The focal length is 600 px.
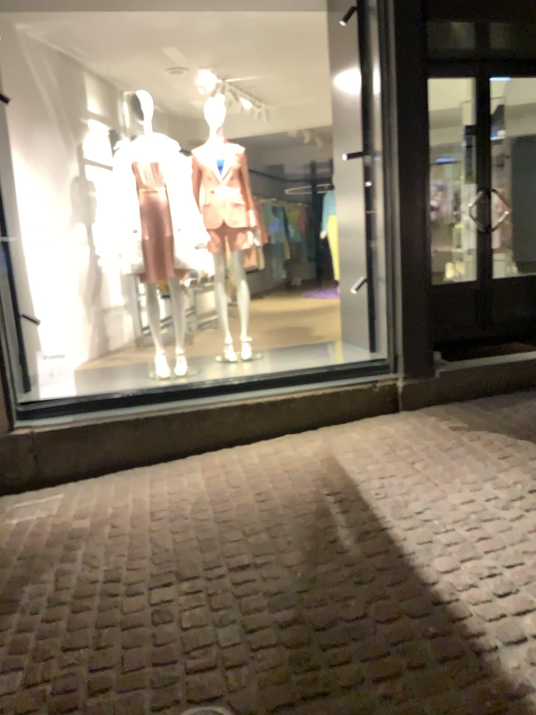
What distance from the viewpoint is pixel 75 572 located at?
8.56 feet

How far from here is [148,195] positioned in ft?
12.9

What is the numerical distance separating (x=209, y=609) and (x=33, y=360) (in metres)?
2.27

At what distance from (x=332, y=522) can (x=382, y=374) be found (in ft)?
5.21

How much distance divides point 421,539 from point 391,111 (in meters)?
2.73

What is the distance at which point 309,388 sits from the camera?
3.97 m

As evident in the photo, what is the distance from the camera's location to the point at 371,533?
2.60 meters

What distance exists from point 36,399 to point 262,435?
1439mm

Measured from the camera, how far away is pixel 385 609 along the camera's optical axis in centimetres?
209

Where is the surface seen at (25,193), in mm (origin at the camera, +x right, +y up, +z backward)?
(-1742, 1130, -4320)

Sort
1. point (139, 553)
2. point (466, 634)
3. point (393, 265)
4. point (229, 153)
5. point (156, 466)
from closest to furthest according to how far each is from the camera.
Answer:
point (466, 634), point (139, 553), point (156, 466), point (393, 265), point (229, 153)

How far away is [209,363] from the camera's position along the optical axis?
433cm

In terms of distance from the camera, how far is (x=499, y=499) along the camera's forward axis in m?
2.73

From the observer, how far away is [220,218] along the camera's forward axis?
14.5 ft

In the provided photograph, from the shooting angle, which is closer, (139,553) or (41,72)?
(139,553)

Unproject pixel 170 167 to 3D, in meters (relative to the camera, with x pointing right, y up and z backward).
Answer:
(-0.65, 1.23, -4.05)

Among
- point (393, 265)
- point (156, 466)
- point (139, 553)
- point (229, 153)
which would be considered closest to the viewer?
point (139, 553)

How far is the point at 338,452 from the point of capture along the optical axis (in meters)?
3.52

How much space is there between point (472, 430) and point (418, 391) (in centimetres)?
53

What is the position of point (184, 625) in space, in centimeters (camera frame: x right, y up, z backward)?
(-30, -99, -215)

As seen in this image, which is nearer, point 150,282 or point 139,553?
point 139,553

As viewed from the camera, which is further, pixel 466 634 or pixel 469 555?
pixel 469 555

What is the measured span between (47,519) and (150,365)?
1.28m
